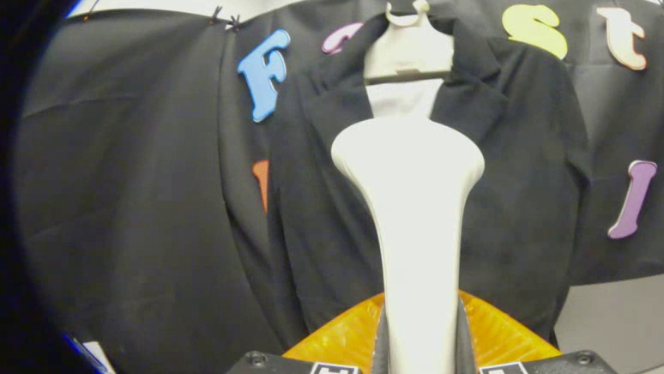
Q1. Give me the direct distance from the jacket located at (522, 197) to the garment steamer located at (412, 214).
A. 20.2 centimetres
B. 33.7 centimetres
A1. A

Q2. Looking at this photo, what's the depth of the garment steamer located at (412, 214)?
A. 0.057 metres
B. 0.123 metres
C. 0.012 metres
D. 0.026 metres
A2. B

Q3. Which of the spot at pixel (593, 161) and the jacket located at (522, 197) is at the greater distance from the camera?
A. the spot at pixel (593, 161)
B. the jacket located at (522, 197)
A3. A

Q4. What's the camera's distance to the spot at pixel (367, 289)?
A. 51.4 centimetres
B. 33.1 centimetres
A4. B

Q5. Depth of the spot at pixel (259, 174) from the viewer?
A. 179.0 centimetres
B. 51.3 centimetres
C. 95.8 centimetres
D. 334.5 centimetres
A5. C

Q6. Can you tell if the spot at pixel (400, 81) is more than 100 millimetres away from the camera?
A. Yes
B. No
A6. A

